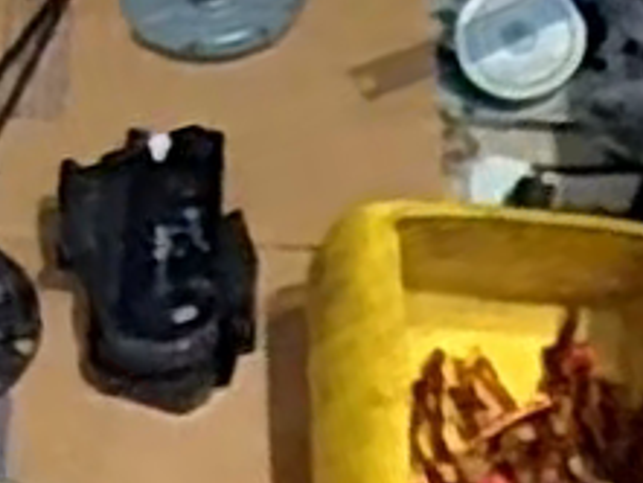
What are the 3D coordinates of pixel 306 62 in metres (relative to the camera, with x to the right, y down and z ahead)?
(-0.008, -0.095, 1.011)

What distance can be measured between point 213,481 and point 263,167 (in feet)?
0.640

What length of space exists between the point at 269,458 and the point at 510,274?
0.137m

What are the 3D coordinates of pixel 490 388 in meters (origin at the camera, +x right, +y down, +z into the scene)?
(0.078, 0.069, 0.894)

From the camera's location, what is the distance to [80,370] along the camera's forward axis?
0.876 metres

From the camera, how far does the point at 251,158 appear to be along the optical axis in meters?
0.981

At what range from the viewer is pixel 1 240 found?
2.993ft

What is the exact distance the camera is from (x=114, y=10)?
102.8 centimetres

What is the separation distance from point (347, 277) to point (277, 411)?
101 mm

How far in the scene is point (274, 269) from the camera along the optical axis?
0.923 m

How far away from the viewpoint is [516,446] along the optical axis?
0.873m

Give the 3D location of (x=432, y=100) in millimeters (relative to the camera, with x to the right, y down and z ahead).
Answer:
(57, -74, 1003)

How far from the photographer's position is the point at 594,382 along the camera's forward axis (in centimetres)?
90.3

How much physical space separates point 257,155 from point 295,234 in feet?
0.186

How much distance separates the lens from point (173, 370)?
87.1 centimetres

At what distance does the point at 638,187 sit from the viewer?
989 mm
